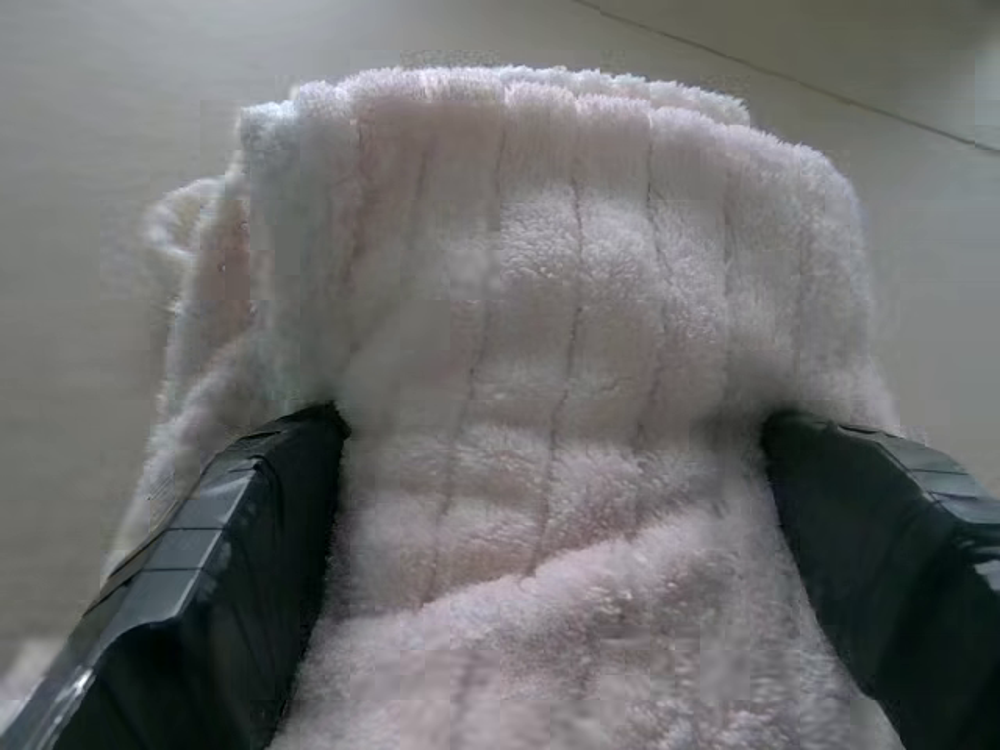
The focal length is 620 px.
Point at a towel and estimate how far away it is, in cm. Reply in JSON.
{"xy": [553, 282], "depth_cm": 8.6}
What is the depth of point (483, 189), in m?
0.090
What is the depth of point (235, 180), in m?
0.094
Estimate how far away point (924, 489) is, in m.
0.066
